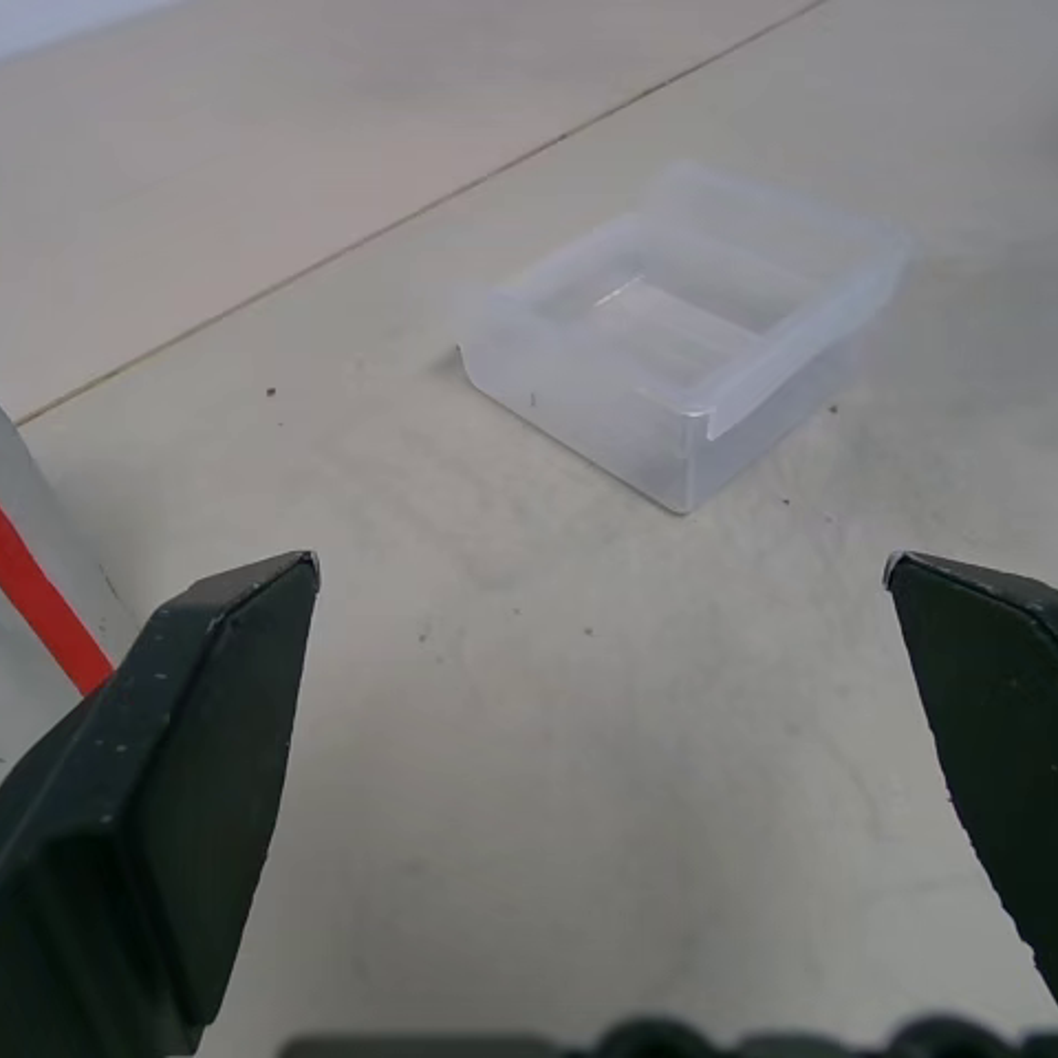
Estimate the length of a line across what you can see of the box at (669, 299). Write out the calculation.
Physical span: about 10.2 cm
Edge pixels: (575, 240), (828, 400)
Apparent span = sqrt((828 - 575)^2 + (400 - 240)^2) = 299 px
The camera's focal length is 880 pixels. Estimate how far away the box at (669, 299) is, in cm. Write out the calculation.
Distance = focal length * physical span / apparent span = 880 * 10.2 / 299 = 30.0 cm
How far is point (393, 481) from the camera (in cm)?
25.6
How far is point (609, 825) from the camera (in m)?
0.182
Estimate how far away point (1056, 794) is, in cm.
7.3
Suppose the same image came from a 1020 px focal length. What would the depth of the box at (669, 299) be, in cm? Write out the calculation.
Distance = focal length * physical span / apparent span = 1020 * 10.2 / 299 = 34.8 cm
